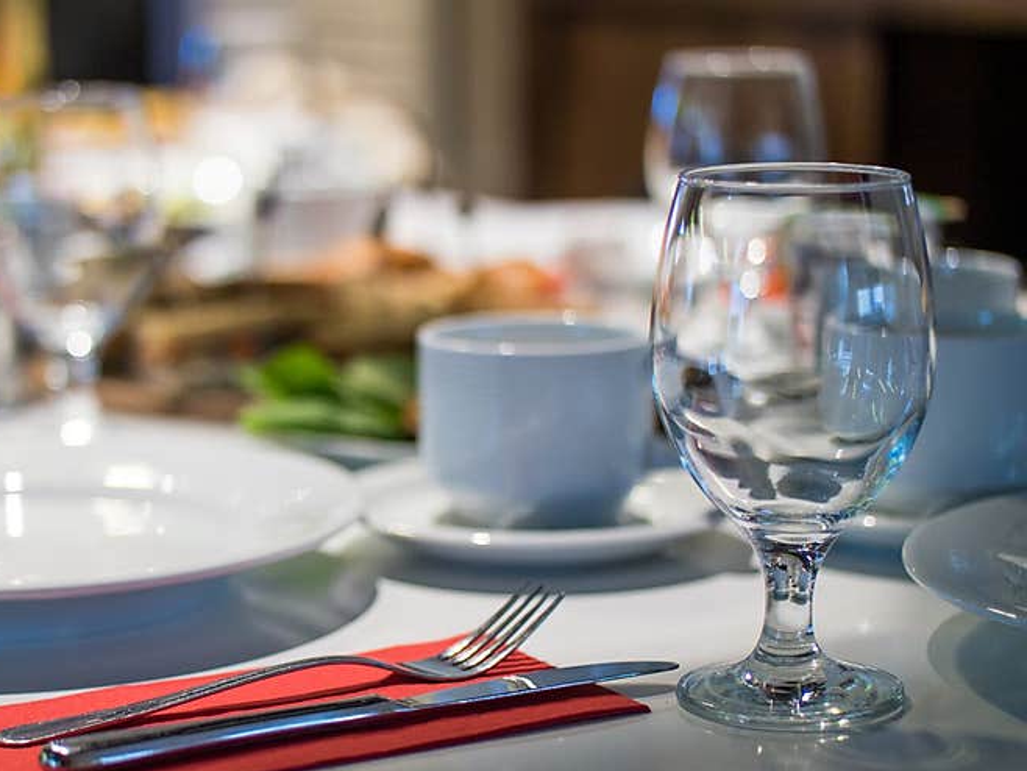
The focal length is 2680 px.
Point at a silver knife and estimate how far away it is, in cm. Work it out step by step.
Location: (306, 718)
Opposite edges: (44, 760), (676, 662)
Size in the image = sqrt((676 - 44)**2 + (760 - 662)**2) = 640 px
Physical size ~ 18.0 cm
Depth = focal length * physical size / size in the image = 2680 * 18.0 / 640 = 75.4 cm
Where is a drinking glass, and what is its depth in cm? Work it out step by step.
Location: (792, 398)
Opposite edges: (792, 164), (792, 726)
Size in the image = 726 - 164 = 562 px
Physical size ~ 16.0 cm
Depth = focal length * physical size / size in the image = 2680 * 16.0 / 562 = 76.3 cm
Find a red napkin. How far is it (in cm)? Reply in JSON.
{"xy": [247, 763], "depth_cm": 74.2}
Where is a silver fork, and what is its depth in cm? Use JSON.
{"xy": [419, 670], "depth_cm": 80.6}
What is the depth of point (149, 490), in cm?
102.5
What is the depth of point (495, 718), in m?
0.775
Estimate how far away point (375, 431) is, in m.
1.182
